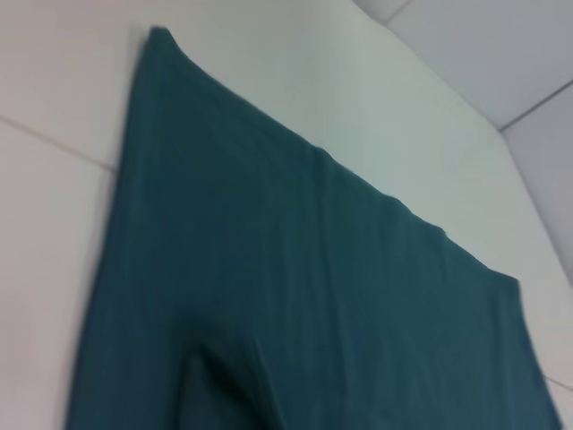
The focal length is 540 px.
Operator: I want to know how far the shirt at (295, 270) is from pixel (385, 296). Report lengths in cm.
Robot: approximately 10.7 centimetres
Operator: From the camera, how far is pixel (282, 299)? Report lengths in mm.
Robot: approximately 351 millimetres
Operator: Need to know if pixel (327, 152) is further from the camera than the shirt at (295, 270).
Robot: yes
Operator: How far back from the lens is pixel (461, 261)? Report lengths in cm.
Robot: approximately 60.2 centimetres
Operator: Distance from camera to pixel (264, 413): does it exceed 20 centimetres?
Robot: yes
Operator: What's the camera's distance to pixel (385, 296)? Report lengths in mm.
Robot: approximately 449 millimetres
